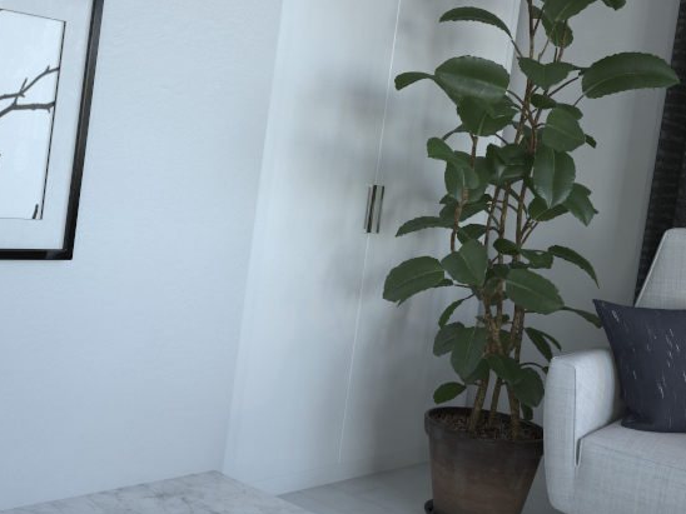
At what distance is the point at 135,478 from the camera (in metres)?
2.36

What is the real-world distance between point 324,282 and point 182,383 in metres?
0.60

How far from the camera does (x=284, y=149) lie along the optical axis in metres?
2.69

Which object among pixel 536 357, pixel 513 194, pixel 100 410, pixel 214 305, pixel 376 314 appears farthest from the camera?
pixel 536 357

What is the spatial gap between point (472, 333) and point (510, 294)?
0.45ft

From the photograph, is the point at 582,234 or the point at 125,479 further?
the point at 582,234

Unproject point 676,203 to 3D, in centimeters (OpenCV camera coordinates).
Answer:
(86, -14, 293)

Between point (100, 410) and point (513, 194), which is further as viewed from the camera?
point (513, 194)

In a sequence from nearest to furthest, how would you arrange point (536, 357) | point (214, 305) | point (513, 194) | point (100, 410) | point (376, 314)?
1. point (100, 410)
2. point (214, 305)
3. point (513, 194)
4. point (376, 314)
5. point (536, 357)

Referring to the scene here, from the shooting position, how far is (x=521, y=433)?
114 inches

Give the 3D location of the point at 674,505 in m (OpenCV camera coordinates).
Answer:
(0.65, 0.49, 2.27)

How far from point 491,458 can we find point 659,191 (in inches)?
33.8

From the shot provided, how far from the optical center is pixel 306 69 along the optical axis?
8.86ft

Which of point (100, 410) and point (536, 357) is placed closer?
point (100, 410)

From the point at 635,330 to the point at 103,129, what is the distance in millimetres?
1239

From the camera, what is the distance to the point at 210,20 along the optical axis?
7.52 ft

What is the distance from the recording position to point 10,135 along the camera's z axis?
195 cm

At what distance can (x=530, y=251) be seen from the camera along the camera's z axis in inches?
107

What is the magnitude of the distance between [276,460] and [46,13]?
1.37 meters

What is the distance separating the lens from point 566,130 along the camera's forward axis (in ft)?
8.12

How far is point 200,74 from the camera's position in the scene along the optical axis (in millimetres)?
2299

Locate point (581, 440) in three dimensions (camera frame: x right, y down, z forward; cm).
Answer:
(49, 38, 237)

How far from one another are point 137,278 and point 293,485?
0.94 metres
